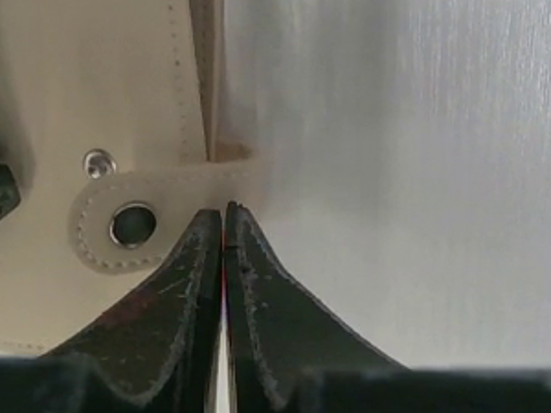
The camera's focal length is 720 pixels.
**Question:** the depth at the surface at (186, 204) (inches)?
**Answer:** ~6.3 in

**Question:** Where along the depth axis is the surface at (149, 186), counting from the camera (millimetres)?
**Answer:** ~158 mm

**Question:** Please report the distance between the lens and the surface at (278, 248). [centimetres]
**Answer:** ~17.7 cm

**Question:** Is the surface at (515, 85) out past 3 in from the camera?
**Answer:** Yep

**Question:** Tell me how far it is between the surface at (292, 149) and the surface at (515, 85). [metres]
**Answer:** ~0.050 m

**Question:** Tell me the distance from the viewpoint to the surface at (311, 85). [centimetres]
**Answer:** ~15.9 cm

